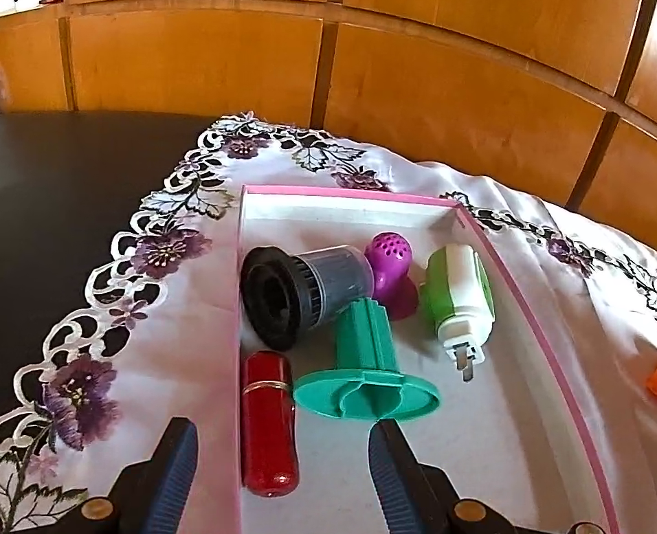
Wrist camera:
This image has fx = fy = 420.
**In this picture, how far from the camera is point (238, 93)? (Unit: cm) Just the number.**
52.6

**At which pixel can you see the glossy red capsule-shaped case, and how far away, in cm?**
(268, 428), 17.9 centimetres

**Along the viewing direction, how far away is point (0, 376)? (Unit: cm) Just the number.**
19.3

